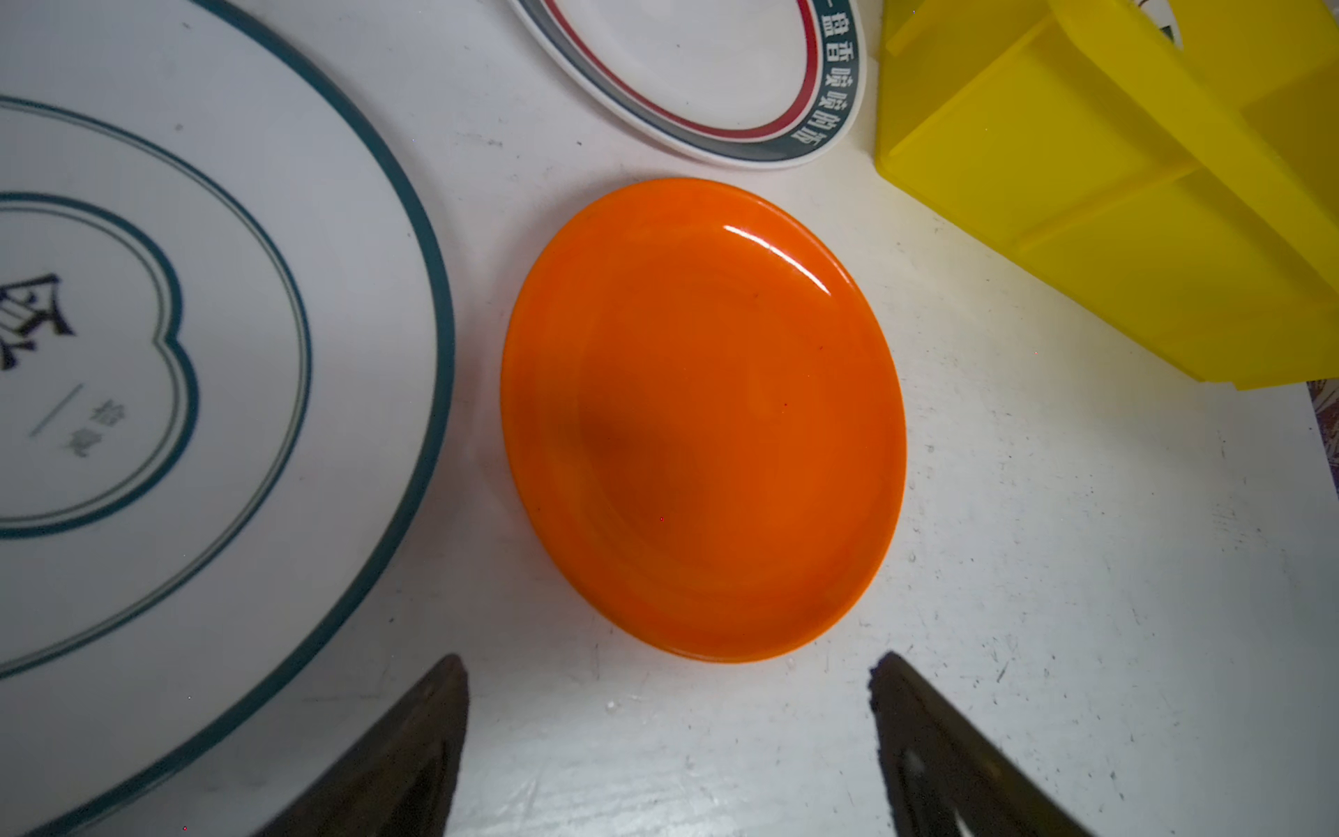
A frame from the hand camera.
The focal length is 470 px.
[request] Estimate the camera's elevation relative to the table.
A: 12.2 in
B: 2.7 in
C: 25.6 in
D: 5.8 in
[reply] D: 5.8 in
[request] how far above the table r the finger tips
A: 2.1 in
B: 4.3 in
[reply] A: 2.1 in
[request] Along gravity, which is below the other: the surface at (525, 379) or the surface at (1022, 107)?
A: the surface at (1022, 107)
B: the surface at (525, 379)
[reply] B: the surface at (525, 379)
